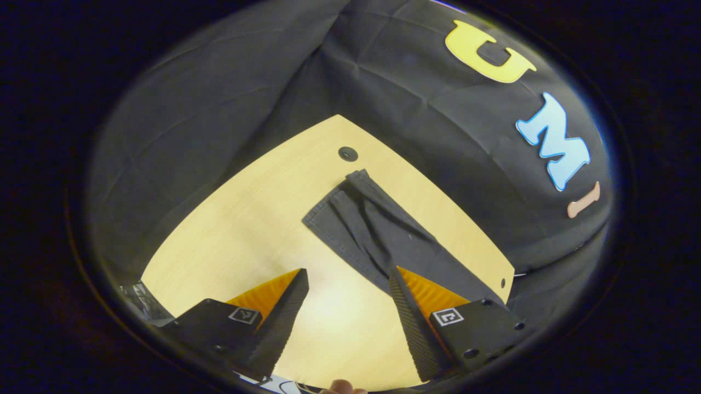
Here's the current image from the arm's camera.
What depth does the camera see the point at 352,268 at?

34.3 cm.

What's the distance from my viewpoint to the point at 411,318?

7.4 cm.

Which of the point at 365,323 and the point at 424,161 is at the greater distance from the camera?

The point at 424,161.

Report the point-to-point distance between the point at 351,111 and the point at 361,249.

75.0 cm.

Tell me which of the point at 374,123 and the point at 361,249 is more distant from the lens.

The point at 374,123.

How far off is the point at 351,111 from whoever took this picture?

77.7 cm.

How far from the point at 424,161 is the point at 352,268?

61.0 cm.

